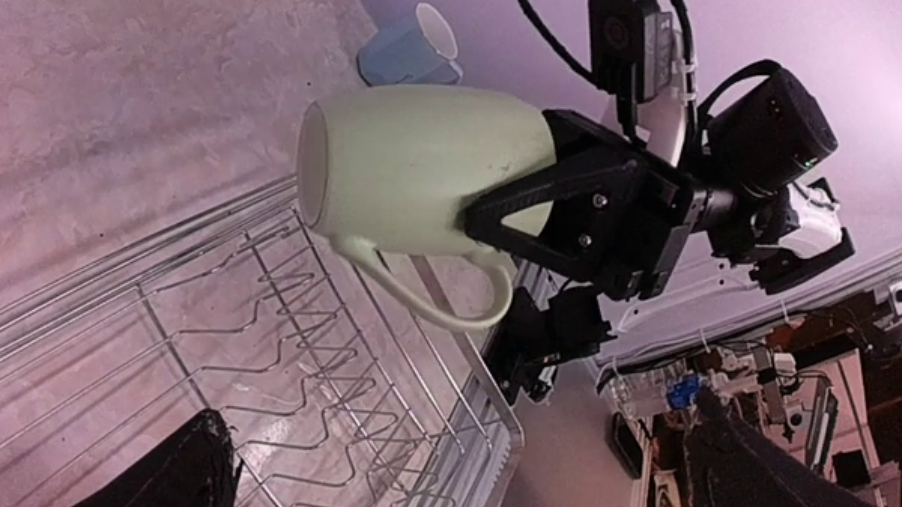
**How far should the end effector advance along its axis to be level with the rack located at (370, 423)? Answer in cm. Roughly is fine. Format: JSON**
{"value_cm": 24}

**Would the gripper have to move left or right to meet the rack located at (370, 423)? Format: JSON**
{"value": "left"}

